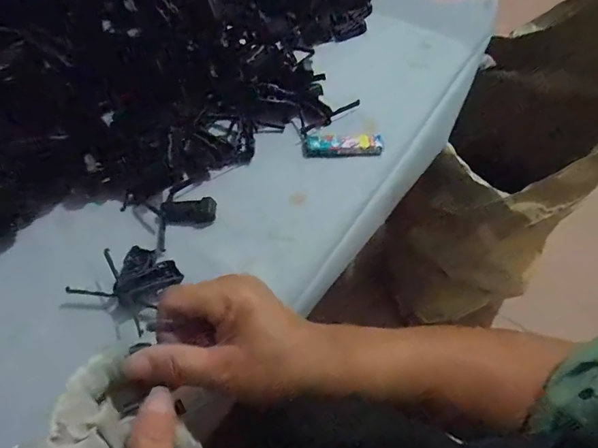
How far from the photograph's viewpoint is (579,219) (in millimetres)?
735

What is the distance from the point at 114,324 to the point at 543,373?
0.323 metres

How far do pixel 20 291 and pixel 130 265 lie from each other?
91mm

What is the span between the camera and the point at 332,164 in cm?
43.1

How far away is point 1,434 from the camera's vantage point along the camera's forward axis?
0.935 ft

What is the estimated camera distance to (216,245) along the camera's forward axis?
1.225 ft

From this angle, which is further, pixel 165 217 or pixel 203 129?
pixel 203 129

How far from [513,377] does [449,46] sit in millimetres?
393

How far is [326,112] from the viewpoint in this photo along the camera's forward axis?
461mm

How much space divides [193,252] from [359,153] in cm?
19.6

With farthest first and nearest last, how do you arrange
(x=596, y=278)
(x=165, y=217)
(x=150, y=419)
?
(x=596, y=278) > (x=165, y=217) > (x=150, y=419)

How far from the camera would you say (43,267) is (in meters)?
0.358

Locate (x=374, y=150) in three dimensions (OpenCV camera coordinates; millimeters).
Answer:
(79, -77, 430)

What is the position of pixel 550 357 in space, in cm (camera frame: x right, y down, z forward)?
(18.0, 9.5, 29.6)

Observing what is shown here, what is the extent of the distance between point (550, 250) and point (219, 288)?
0.804 m

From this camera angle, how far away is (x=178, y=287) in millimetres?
244

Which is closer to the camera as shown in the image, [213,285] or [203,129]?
[213,285]

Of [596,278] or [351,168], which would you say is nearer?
[351,168]

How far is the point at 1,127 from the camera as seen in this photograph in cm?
36.5

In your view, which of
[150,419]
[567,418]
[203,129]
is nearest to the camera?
[150,419]

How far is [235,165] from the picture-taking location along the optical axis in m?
0.426

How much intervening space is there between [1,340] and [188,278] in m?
0.145

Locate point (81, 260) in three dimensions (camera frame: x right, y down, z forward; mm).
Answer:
(-191, 32, 363)
